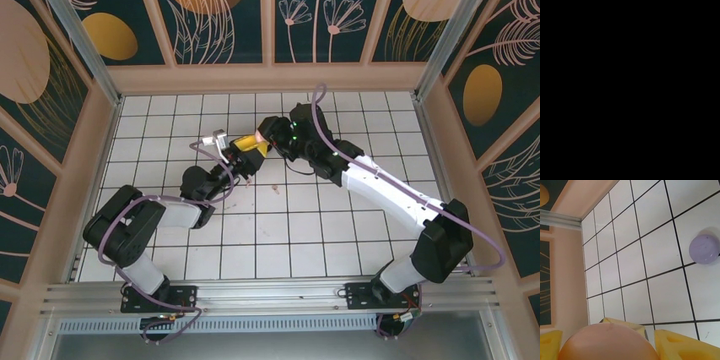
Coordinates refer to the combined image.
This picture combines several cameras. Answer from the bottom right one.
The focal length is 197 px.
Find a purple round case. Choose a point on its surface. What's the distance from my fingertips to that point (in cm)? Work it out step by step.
Where the fingertips would meet: pixel (609, 340), depth ≈ 9.3 cm
Purple round case: pixel (704, 249), depth ≈ 31.3 cm
Ahead = object depth - fingertip depth = 31.3 - 9.3 = 22.0 cm
Right of the fingertips ≈ 15.7 cm
Down from the fingertips ≈ -6.5 cm
Total distance = √(ahead² + right² + down²) = √(22.0² + 15.7² + (-6.5)²) = 27.8 cm
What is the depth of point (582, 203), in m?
0.72
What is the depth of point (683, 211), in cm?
37.3
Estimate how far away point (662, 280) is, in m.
0.41
